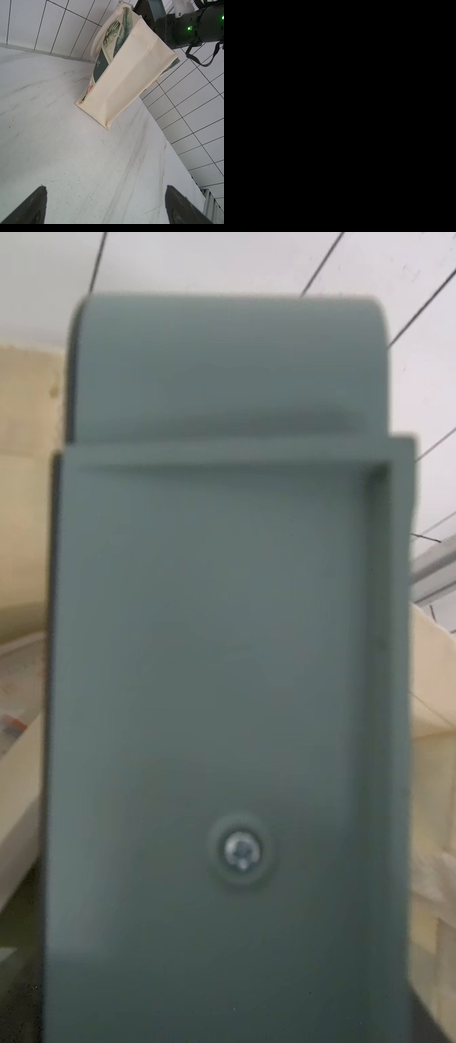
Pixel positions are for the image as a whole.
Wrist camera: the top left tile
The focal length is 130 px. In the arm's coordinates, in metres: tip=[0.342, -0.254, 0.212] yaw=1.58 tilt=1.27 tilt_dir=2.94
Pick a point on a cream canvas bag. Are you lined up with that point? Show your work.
Cream canvas bag: at (127, 76)
Spot straight below the gripper: (35, 220)
Gap right in the picture: about 0.097 m
Gap up in the picture: about 0.270 m
Picture right, in the arm's axes = (cos(yaw), sin(yaw)) = (cos(1.58), sin(1.58)) = (-0.009, 1.000)
Picture up, in the arm's axes = (-sin(yaw), cos(yaw)) = (-1.000, -0.009)
Move = gap right * picture right + gap up * picture up = 0.097 * (-0.009, 1.000) + 0.270 * (-1.000, -0.009) = (-0.271, 0.095) m
Target = tip + move = (0.342, -0.254) + (-0.271, 0.095) = (0.071, -0.159) m
Length of the move = sqrt((-0.271)^2 + 0.095^2) = 0.287 m
Lined up (within 0.02 m)? 0.287 >= 0.02, so no
